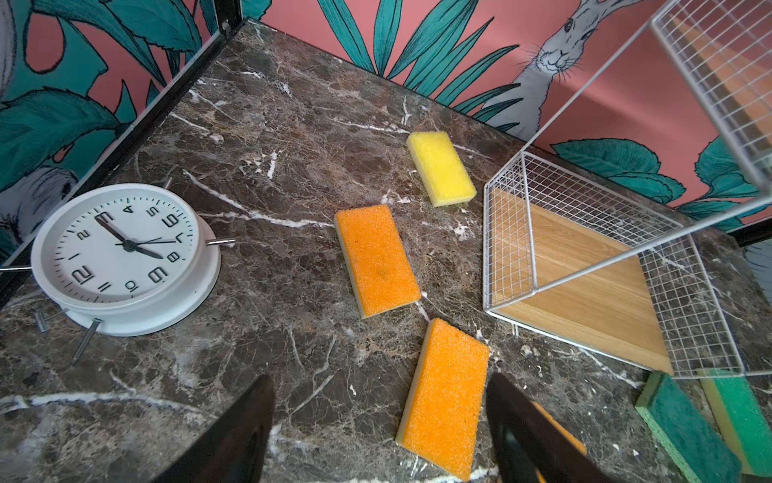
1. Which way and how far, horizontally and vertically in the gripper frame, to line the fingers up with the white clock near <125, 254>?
19.9 cm left, then 2.1 cm down
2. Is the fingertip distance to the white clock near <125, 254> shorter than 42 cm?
Yes
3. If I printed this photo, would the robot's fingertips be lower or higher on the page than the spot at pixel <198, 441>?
Higher
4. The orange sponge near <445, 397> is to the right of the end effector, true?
Yes
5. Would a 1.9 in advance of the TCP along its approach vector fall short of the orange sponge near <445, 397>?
Yes
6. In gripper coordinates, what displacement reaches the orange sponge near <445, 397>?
6.5 cm right, then 16.2 cm down, then 10.5 cm forward
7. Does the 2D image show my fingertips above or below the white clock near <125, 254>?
Below
